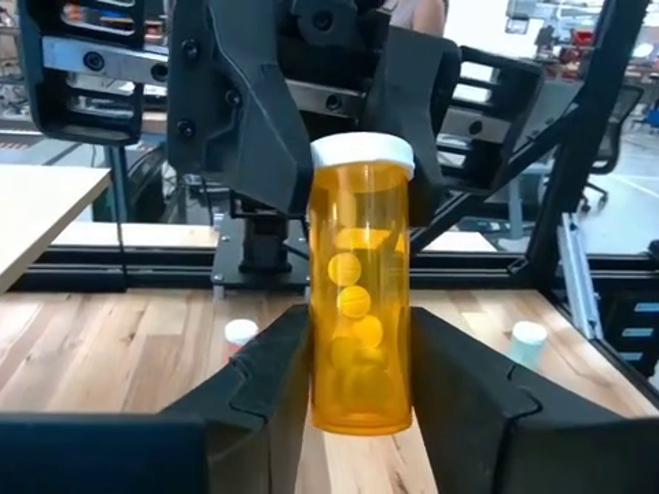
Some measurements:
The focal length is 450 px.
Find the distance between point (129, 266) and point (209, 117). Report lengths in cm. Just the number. 43.2
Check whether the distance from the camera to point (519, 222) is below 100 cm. Nope
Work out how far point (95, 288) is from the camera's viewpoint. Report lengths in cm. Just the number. 50.2
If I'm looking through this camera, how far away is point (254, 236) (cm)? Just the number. 52.0
